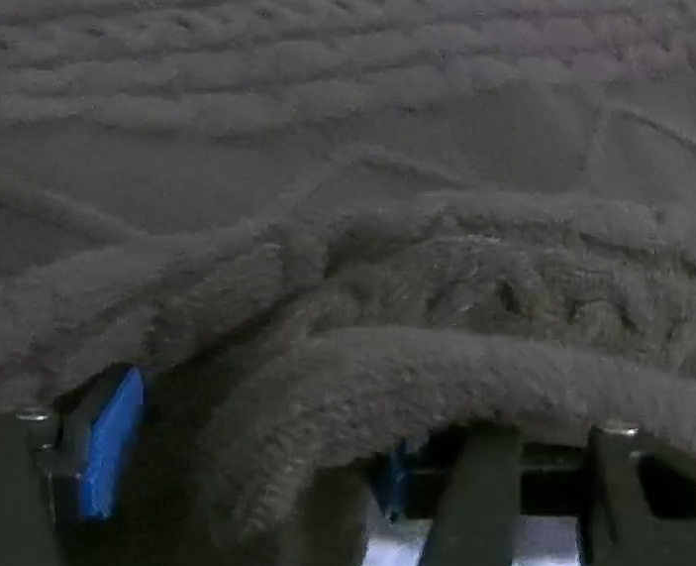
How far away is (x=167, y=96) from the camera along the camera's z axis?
21.6 centimetres

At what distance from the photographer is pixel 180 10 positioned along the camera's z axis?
242 millimetres

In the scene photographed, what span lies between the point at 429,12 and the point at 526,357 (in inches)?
7.79

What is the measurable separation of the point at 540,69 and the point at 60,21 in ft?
0.580

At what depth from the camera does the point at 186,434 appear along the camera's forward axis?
0.467 ft

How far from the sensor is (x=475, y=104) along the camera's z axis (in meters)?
0.247

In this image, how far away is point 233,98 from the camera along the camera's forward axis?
221mm

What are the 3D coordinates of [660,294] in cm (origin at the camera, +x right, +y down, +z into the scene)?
(7.0, 0.4, 15.4)

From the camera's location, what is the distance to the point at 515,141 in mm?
242

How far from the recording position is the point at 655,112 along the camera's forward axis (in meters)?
0.272

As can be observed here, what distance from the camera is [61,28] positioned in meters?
0.226

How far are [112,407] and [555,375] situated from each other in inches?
2.74

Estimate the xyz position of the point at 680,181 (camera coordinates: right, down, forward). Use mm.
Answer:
(124, -34, 251)

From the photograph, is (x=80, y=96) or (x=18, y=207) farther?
(x=80, y=96)

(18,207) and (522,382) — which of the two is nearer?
(522,382)

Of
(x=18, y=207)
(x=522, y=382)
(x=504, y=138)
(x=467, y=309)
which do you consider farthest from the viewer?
(x=504, y=138)

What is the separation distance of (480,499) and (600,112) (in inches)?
8.46
